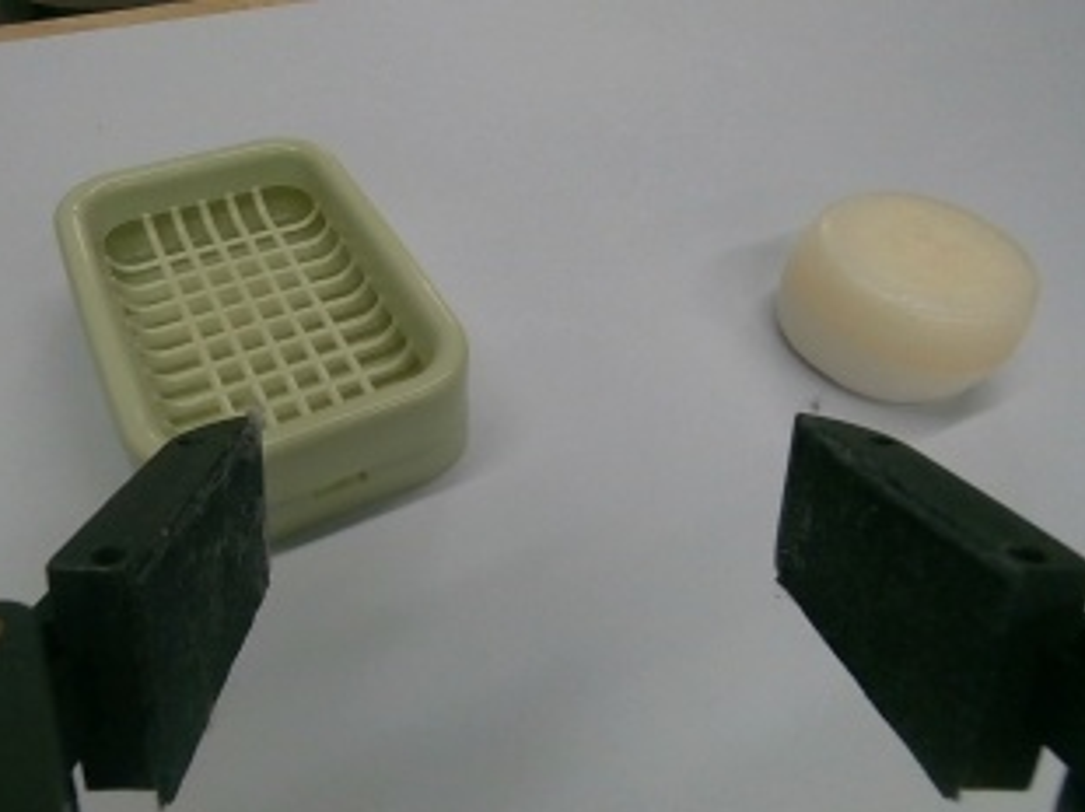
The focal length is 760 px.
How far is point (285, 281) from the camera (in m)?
0.224
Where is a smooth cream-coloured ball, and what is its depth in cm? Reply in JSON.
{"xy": [904, 302], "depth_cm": 20.3}
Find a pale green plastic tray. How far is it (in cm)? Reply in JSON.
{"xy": [260, 306], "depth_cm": 21.4}
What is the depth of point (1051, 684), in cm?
6.6
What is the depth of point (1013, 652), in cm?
6.5
